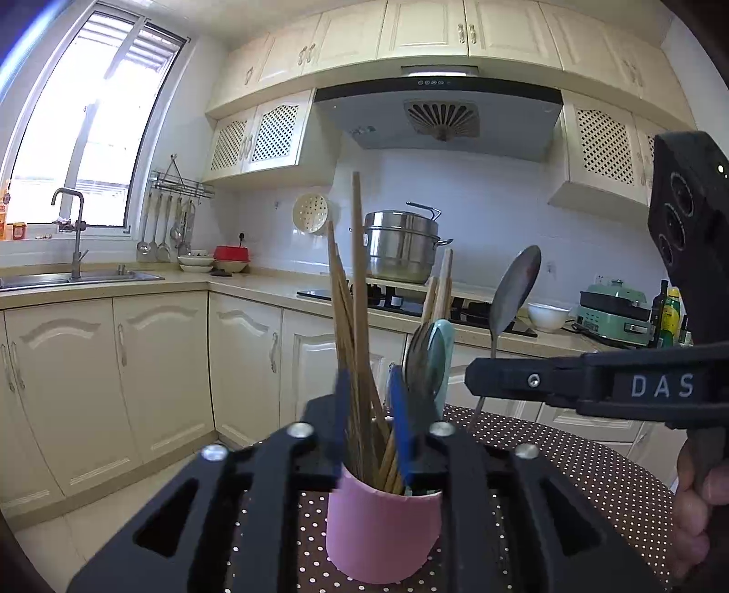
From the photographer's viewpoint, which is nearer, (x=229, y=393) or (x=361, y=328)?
(x=361, y=328)

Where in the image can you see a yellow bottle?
[670,315]

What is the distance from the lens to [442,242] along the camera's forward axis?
1116 mm

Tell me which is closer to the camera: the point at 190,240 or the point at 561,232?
the point at 561,232

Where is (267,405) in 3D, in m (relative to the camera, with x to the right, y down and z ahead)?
(-0.354, 0.362, 0.915)

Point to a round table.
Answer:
[592,461]

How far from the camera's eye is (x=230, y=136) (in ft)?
3.929

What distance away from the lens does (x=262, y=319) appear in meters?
0.881

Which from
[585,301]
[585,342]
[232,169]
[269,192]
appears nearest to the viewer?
[585,342]

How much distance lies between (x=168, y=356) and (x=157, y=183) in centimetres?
91.2

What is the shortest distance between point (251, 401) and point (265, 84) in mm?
1430

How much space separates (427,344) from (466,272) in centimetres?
104.6

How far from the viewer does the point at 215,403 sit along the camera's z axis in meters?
1.044

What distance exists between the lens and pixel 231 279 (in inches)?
43.59

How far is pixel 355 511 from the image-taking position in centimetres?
12.2

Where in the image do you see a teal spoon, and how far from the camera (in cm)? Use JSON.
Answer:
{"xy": [441, 361], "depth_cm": 13.9}

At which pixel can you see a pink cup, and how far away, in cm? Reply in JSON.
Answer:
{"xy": [383, 525], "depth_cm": 11.6}

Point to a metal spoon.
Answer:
(517,288)

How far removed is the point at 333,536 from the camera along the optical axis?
13.6 cm

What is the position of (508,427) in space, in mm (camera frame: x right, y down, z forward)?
(218, 189, 360)

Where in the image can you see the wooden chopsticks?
(358, 237)

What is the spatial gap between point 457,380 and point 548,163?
37.49 inches

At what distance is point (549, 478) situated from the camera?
0.173 feet
